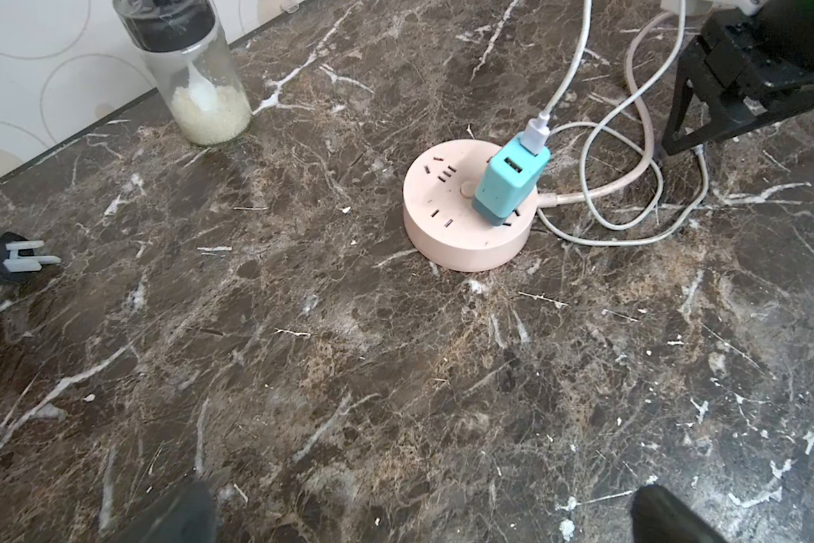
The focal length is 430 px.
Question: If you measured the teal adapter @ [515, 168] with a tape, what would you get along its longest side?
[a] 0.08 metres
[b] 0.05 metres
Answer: [b]

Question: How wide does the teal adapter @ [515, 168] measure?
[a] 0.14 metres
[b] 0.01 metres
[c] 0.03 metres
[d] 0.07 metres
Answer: [c]

